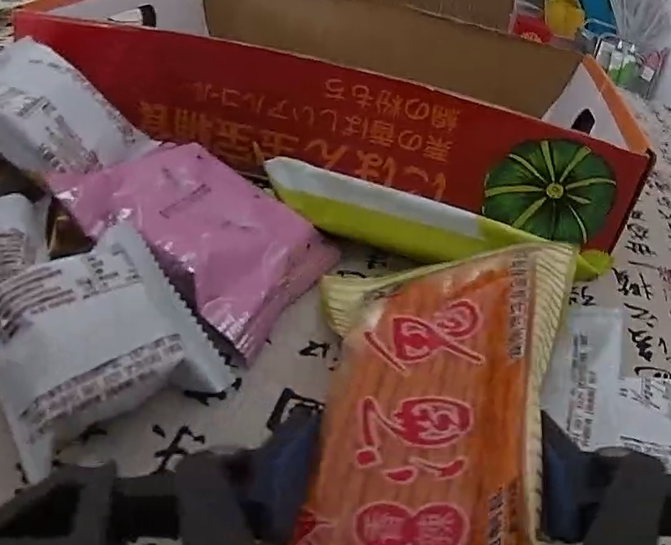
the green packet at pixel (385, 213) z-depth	23 centimeters
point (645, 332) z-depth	24 centimeters
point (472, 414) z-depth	13 centimeters
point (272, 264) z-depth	21 centimeters
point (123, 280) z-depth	16 centimeters
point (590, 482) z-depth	9 centimeters
